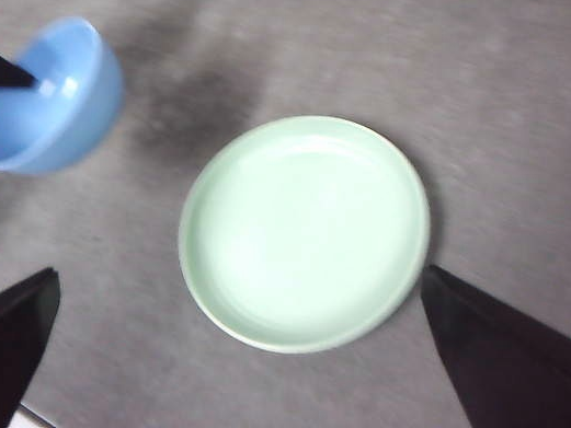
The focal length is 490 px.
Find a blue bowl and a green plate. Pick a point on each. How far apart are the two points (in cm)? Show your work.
Blue bowl: at (52, 101), depth ~ 45.0 cm
Green plate: at (307, 229), depth ~ 41.1 cm
Offset in the image plane ~ 25.3 cm
Depth offset = 45.0 - 41.1 = 3.9 cm
Total distance = sqrt(offset in the image plane**2 + depth offset**2) = sqrt(25.3**2 + 3.9**2) = 25.6 cm
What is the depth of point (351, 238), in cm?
39.6
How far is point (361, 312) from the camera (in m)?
0.36
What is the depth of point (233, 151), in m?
0.45
